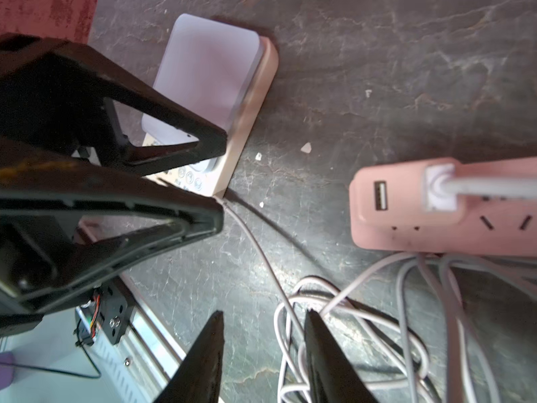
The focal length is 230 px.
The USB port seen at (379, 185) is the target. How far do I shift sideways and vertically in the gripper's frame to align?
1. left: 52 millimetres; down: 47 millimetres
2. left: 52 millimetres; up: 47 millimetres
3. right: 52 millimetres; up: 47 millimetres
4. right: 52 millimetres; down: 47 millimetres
3.
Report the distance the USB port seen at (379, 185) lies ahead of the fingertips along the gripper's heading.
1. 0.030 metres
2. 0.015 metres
1.
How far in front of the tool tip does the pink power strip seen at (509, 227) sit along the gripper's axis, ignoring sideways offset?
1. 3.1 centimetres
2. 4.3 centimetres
1.
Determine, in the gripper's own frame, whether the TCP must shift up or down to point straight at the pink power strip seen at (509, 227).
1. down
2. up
2.
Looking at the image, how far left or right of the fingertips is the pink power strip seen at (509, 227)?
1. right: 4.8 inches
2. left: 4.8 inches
1.
